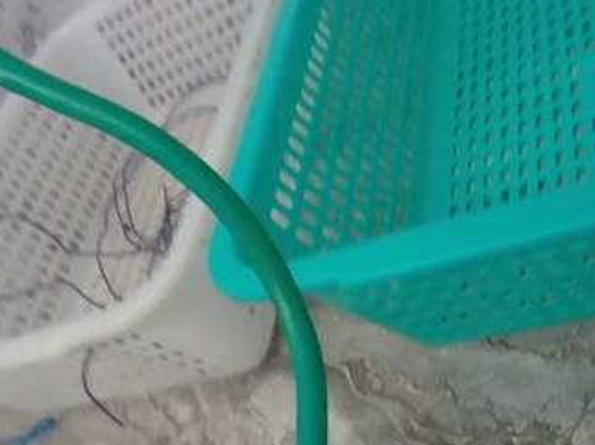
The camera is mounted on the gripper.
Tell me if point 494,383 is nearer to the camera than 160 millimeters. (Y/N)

N

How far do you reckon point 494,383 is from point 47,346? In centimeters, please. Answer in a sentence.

The distance separating point 494,383 and point 47,346 is roughly 18.6 centimeters.

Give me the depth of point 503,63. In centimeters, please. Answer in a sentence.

In this image, the depth of point 503,63 is roughly 41.6 centimeters.

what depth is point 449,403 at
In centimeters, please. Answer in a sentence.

In camera coordinates, point 449,403 has a depth of 29.4 centimeters.

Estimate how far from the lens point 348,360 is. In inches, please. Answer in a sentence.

Relative to the camera, point 348,360 sits at a depth of 13.4 inches.

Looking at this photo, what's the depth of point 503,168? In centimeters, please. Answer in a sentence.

The estimated depth of point 503,168 from the camera is 35.9 centimeters.

